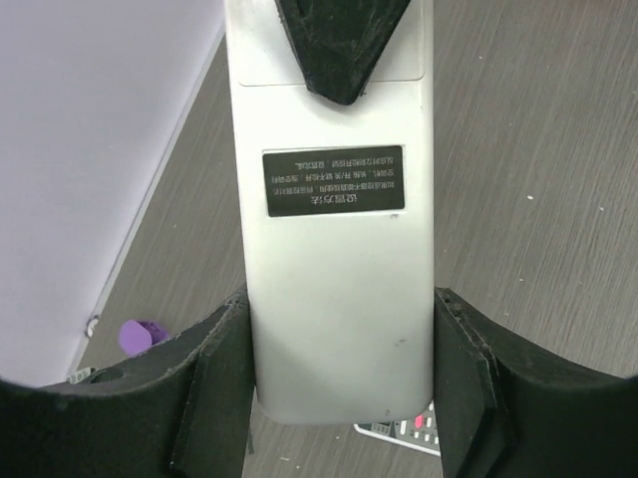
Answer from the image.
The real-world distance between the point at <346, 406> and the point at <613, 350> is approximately 32 cm.
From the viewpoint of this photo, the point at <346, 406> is 13 cm away.
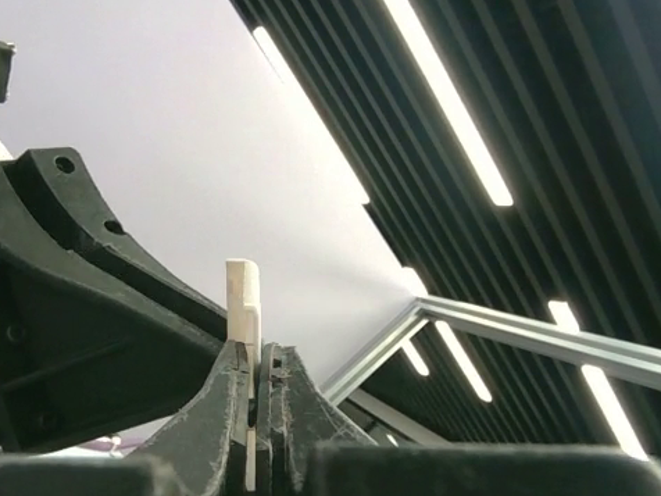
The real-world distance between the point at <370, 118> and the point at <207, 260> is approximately 229 cm.
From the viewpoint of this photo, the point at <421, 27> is 234 cm away.
